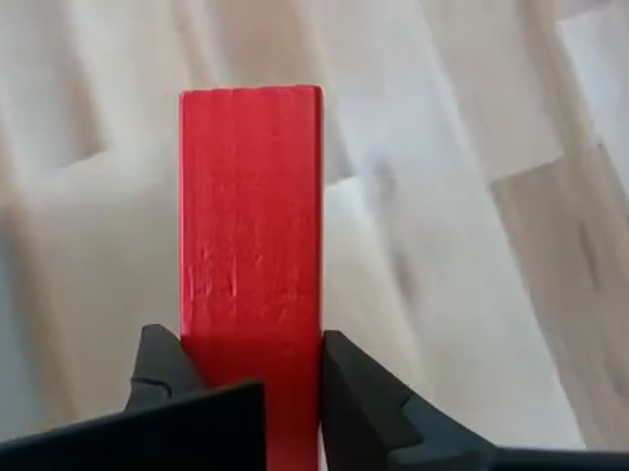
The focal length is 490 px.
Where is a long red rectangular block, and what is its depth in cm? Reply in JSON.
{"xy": [251, 135], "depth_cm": 8.9}
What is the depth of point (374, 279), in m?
0.181
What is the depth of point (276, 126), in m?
0.088
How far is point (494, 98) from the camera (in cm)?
18.0
